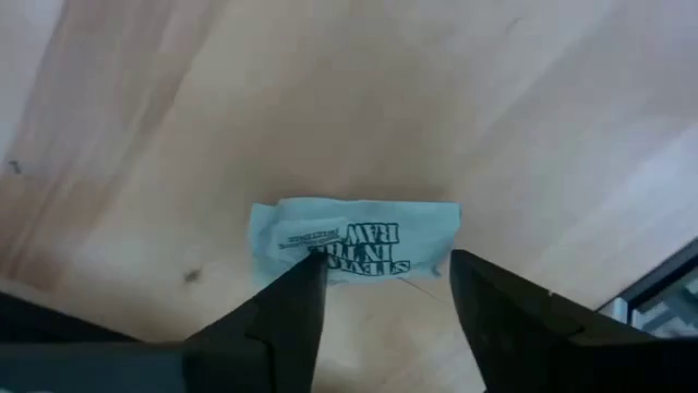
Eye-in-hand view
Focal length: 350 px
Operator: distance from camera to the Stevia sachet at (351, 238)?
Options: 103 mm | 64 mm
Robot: 103 mm
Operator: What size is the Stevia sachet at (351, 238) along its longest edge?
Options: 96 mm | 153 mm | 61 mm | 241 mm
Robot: 61 mm
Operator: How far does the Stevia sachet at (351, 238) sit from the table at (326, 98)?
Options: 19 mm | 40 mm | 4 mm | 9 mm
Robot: 40 mm
